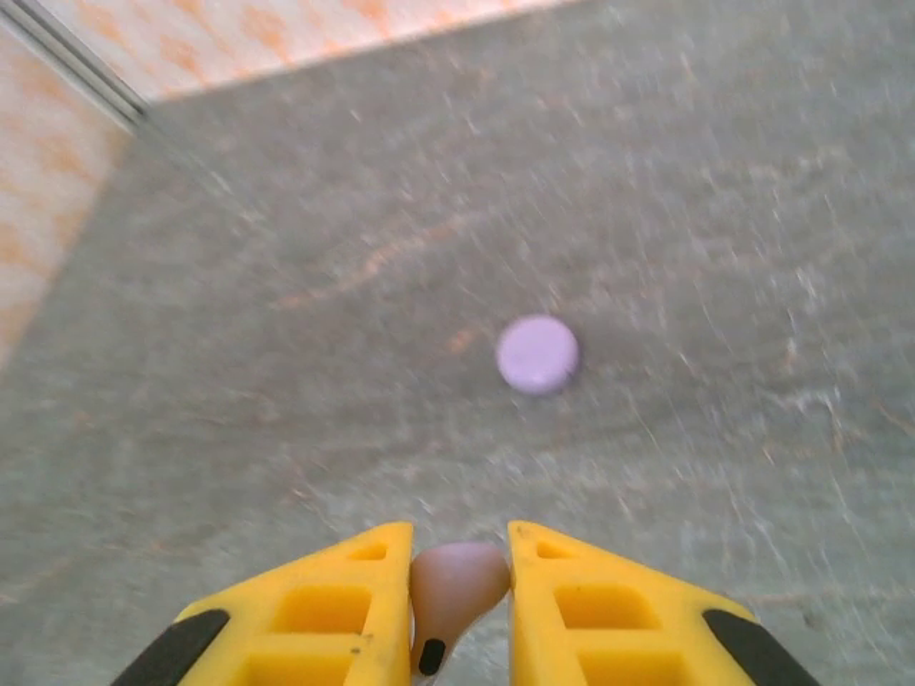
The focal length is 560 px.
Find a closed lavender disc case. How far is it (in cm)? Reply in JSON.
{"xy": [538, 353], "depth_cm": 33.0}
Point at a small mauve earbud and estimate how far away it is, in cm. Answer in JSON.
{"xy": [458, 578], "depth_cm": 8.5}
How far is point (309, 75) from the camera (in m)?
0.616
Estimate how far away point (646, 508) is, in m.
0.288
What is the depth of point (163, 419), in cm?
46.2
